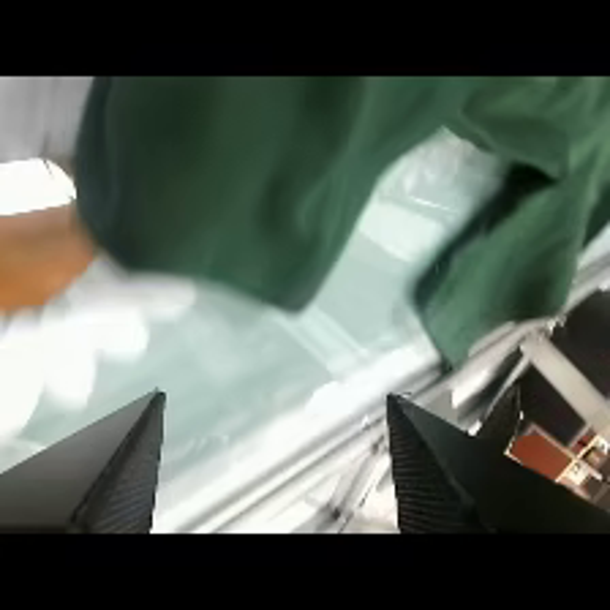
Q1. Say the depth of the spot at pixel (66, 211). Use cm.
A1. 13.9 cm

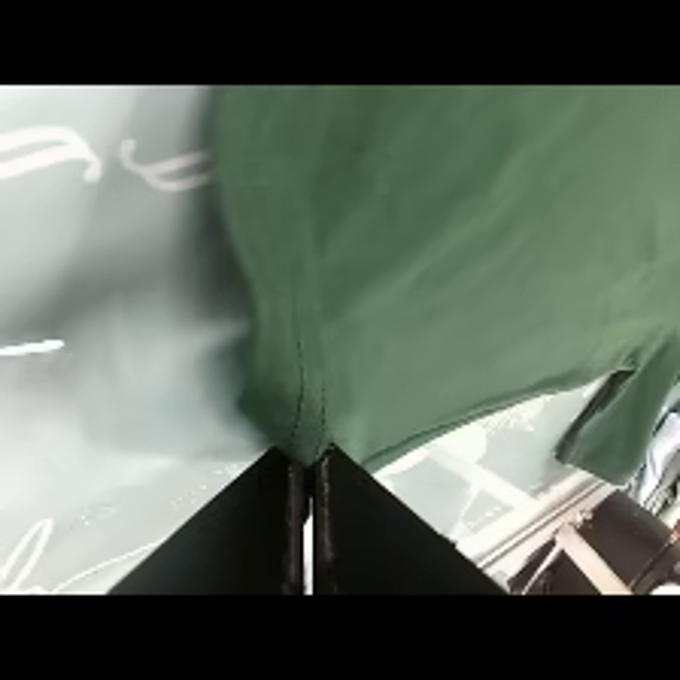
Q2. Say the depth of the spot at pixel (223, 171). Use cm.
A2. 14.5 cm

